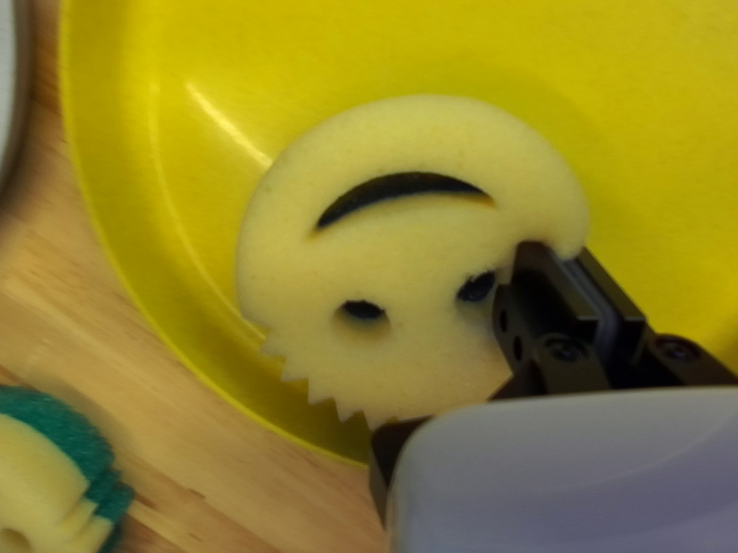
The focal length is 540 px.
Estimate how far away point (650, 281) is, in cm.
17.9
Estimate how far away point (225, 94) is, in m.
0.18
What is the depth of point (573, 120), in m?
0.17
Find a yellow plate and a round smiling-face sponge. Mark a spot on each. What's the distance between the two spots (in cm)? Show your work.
Yellow plate: pixel (667, 87), depth ≈ 15.9 cm
Round smiling-face sponge: pixel (404, 194), depth ≈ 14.8 cm
Difference in the image plane ≈ 8.5 cm
Depth difference = 15.9 − 14.8 = 1.1 cm
Total distance = √(difference in the image plane² + depth difference²) = √(8.5² + 1.1²) = 8.6 cm
